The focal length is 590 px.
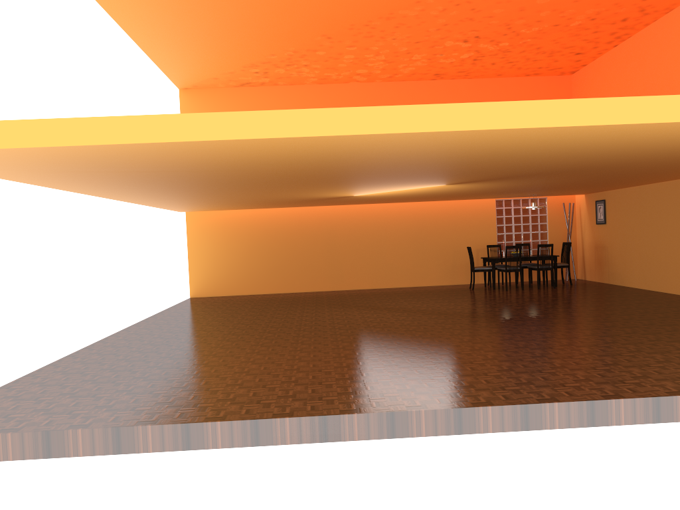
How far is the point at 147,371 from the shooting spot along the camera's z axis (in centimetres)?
514

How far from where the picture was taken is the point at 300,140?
3.70 m

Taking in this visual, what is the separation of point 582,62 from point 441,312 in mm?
6327

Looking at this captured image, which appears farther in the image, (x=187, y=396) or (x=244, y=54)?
(x=244, y=54)

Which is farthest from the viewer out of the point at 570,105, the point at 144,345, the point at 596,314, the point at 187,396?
the point at 596,314

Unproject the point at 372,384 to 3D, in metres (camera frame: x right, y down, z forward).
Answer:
(0.24, 0.95, 4.33)

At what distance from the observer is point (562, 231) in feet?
39.9

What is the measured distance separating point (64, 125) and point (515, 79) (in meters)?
10.4

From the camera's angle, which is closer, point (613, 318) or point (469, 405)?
point (469, 405)

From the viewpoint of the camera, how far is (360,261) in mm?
12039

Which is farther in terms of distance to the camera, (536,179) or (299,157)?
(536,179)

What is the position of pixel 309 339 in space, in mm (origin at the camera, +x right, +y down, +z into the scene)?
(-337, 916, 6418)

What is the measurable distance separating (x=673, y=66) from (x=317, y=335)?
262 inches

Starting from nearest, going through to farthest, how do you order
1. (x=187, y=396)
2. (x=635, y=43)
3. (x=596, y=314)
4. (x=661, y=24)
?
(x=187, y=396) < (x=596, y=314) < (x=661, y=24) < (x=635, y=43)

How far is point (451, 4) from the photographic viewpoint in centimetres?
805

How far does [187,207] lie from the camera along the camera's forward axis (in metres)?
10.1

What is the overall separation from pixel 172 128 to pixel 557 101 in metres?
2.35

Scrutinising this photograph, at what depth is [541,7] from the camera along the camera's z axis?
8.30m

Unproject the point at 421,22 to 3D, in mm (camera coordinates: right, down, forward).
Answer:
(1196, -3421, 8655)

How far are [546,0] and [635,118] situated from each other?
522 cm

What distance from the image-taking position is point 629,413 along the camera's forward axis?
12.1ft

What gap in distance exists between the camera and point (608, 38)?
983 cm

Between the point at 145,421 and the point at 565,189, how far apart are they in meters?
8.21
